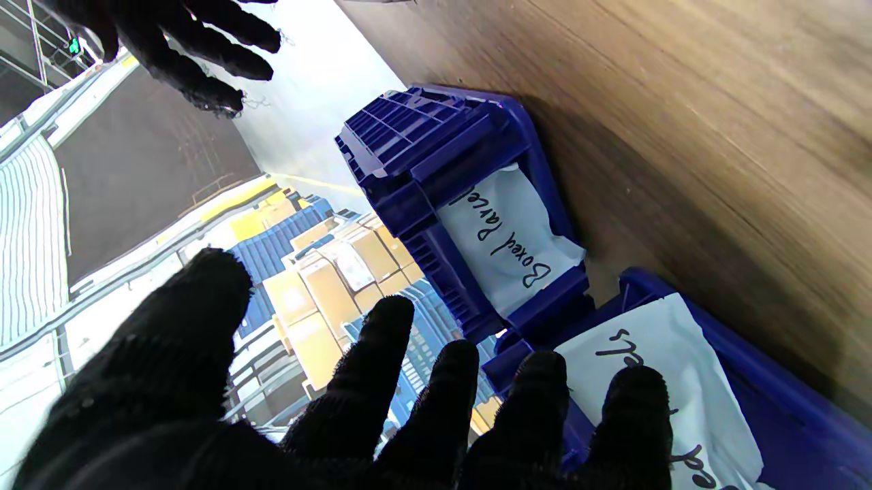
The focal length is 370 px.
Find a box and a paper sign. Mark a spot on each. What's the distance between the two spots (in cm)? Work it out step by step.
Box: pixel (310, 337), depth ≈ 54.0 cm
Paper sign: pixel (516, 254), depth ≈ 34.7 cm
Offset in the image plane ≈ 27.7 cm
Depth offset = 54.0 - 34.7 = 19.3 cm
Total distance = sqrt(offset in the image plane^2 + depth offset^2) = sqrt(27.7^2 + 19.3^2) = 33.8 cm
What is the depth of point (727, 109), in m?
0.149
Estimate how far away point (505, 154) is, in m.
0.285
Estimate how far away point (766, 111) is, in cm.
13.6
